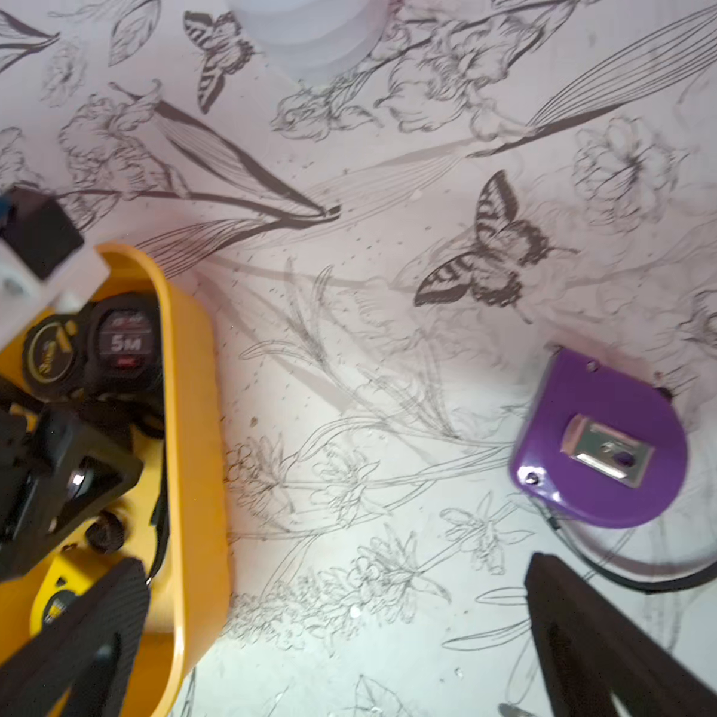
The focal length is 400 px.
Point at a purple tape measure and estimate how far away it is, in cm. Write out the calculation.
Position in the image: (603, 452)
Edges: (578, 519), (632, 378)
Apparent size = sqrt((632 - 578)**2 + (519 - 378)**2) = 151 px
True size ~ 6.5 cm
Depth = focal length * true size / apparent size = 400 * 6.5 / 151 = 17.2 cm
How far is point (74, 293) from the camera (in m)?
0.18
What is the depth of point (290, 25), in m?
0.23
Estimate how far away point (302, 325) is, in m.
0.27
